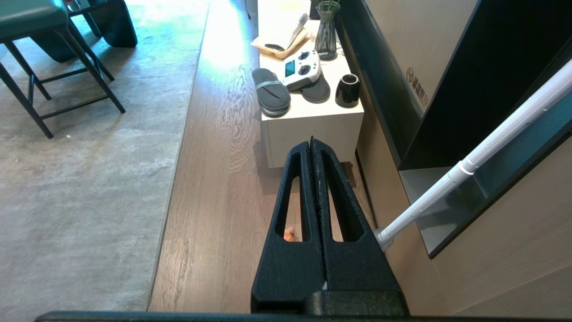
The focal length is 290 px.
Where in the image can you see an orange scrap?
(290, 233)

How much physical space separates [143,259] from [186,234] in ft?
0.62

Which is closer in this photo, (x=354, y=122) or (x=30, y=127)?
(x=354, y=122)

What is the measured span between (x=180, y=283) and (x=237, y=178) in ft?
1.69

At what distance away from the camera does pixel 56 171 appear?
1456mm

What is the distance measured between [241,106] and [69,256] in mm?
1102

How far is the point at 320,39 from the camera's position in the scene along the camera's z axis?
4.068 feet

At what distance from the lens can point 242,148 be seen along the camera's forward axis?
1.51m

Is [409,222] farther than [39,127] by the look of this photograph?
No

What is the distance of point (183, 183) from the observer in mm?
1387

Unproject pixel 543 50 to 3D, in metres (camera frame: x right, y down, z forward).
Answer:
(0.615, -0.252, 0.650)

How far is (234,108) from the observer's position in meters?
1.71

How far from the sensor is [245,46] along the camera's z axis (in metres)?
2.13

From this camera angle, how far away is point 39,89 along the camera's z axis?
6.219 feet

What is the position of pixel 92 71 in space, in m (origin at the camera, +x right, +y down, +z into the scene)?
(-0.996, -0.458, 1.495)

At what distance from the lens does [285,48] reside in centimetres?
125.3

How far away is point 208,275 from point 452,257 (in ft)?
2.79
